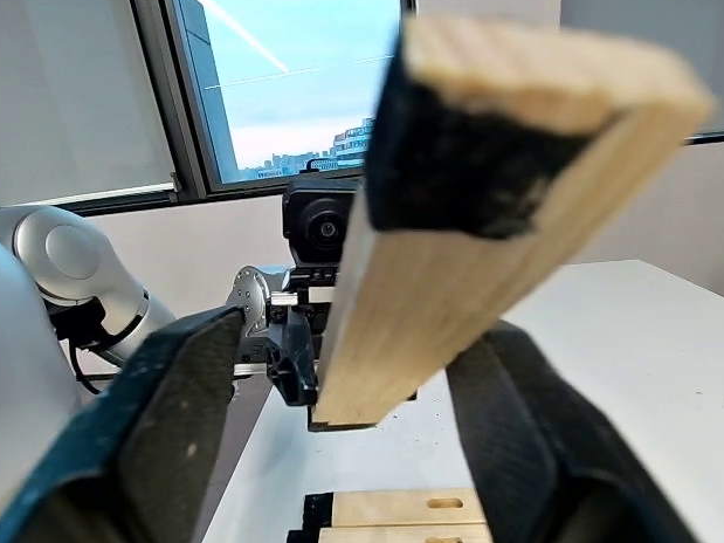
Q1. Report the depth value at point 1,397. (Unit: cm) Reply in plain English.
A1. In camera coordinates, point 1,397 has a depth of 20.3 cm.

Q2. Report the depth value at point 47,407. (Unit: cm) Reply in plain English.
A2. In camera coordinates, point 47,407 has a depth of 23.1 cm.

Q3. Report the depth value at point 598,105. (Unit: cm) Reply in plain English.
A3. In camera coordinates, point 598,105 has a depth of 3.9 cm.

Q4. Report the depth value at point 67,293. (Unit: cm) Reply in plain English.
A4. In camera coordinates, point 67,293 has a depth of 26.8 cm.

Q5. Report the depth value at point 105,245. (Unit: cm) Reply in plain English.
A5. In camera coordinates, point 105,245 has a depth of 30.1 cm.

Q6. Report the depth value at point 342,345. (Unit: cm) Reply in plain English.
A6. In camera coordinates, point 342,345 has a depth of 7.0 cm.

